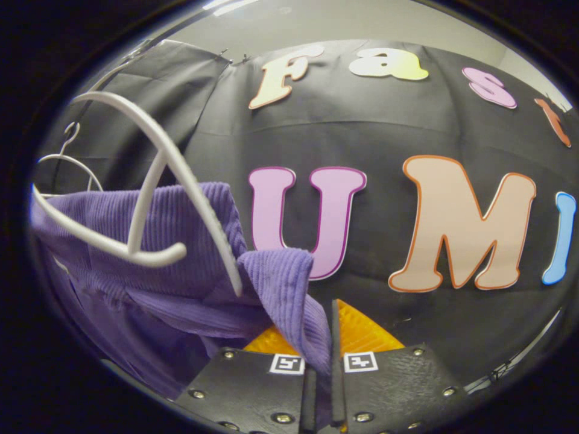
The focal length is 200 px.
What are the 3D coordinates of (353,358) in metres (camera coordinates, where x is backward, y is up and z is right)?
(-0.058, -0.071, 0.024)

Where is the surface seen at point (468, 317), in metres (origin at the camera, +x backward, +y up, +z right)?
(-0.234, -0.271, 0.402)

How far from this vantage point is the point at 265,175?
0.498 m

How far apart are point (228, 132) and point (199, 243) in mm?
602

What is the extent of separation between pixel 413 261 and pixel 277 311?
0.337 m

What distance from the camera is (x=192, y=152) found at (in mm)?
618

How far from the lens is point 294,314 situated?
7.9 cm

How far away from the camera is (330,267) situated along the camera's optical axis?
396mm

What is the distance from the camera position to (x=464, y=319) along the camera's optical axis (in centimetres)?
23.8

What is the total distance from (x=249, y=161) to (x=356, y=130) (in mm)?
310

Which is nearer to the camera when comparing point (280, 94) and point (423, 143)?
point (423, 143)

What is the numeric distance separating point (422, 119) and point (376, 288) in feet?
1.448

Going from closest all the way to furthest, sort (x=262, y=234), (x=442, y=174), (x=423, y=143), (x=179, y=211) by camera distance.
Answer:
(x=179, y=211) < (x=442, y=174) < (x=423, y=143) < (x=262, y=234)

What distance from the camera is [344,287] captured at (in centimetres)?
38.2

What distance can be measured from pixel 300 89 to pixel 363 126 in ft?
0.879

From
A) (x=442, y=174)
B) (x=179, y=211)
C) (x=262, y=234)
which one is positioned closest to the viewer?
(x=179, y=211)

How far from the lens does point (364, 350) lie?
0.067 metres

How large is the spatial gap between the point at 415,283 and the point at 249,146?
1.936ft

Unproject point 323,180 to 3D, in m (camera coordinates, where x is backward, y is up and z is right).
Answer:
(-0.411, 0.092, 0.073)

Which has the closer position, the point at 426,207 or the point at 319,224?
the point at 426,207

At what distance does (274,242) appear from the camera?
0.477m

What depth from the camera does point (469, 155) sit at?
0.245 metres
